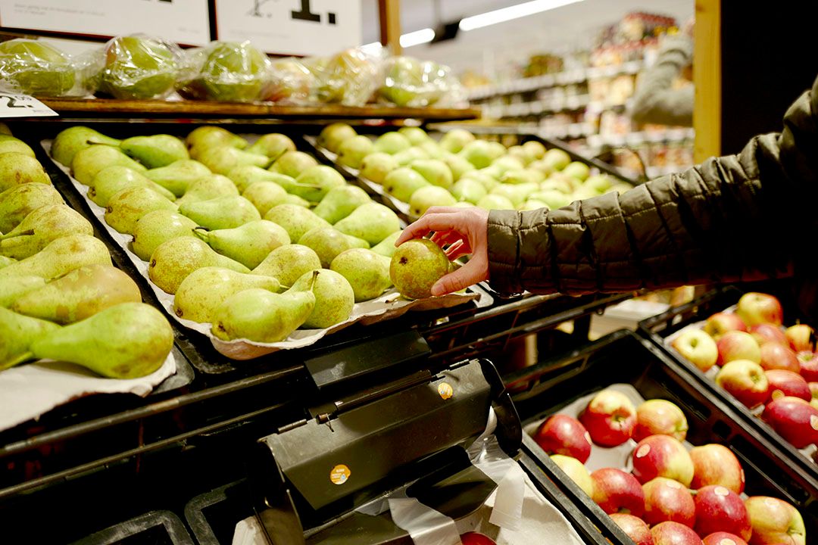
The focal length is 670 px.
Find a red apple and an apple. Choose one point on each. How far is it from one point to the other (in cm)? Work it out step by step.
Red apple: pixel (662, 460), depth ~ 82.7 cm
Apple: pixel (610, 418), depth ~ 88.9 cm
Offset across the image ~ 6.0 cm
Depth offset = 88.9 - 82.7 = 6.2 cm
Distance = sqrt(offset across the image**2 + depth offset**2) = sqrt(6.0**2 + 6.2**2) = 8.6 cm
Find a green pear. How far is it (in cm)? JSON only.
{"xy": [79, 294], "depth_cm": 55.6}
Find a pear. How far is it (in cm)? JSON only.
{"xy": [112, 341], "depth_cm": 51.6}
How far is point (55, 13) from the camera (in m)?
0.959
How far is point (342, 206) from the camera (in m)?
0.878
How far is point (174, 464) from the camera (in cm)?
66.9
